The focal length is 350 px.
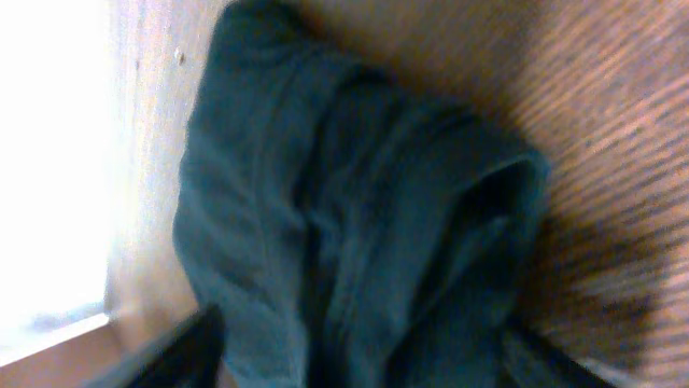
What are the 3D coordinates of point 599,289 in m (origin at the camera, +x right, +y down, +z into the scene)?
(0.055, 0.021, 0.074)

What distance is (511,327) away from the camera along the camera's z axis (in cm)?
7.5

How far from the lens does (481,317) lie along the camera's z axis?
0.075m

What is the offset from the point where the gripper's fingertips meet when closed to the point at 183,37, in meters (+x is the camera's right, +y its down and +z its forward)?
(-0.087, -0.121, 0.098)

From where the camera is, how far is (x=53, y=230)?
0.591 metres

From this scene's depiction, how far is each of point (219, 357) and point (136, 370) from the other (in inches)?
1.16

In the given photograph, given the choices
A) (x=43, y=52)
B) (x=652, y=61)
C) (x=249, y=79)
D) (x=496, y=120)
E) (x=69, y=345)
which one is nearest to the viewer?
(x=652, y=61)

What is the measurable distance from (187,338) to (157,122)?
0.228 meters

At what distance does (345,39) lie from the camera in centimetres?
10.9

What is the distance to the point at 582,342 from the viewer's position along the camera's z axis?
0.258 feet

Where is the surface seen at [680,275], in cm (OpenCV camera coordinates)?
(6.3, 1.5, 6.4)

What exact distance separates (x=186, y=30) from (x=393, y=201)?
0.173m

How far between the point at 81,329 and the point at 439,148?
3.778ft

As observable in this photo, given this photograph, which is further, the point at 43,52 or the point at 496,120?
the point at 43,52

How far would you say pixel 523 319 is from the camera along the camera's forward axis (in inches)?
3.44

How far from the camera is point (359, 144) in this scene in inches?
3.14

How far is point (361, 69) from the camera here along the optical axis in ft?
0.281

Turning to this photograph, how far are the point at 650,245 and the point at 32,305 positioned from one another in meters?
1.067

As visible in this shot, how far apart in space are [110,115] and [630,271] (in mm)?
433

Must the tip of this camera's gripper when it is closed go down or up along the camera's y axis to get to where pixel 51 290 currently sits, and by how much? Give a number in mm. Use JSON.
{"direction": "down", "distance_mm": 181}

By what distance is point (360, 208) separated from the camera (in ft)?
0.256

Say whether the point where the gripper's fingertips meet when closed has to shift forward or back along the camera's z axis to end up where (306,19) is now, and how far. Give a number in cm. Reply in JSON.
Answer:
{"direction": "forward", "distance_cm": 2.5}

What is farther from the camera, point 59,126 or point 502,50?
point 59,126

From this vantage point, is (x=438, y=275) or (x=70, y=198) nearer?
(x=438, y=275)

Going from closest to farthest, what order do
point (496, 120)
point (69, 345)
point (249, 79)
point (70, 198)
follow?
point (496, 120) → point (249, 79) → point (70, 198) → point (69, 345)

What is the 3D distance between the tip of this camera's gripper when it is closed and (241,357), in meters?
0.062

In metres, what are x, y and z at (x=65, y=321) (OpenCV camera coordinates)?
(-0.729, 0.340, 0.912)
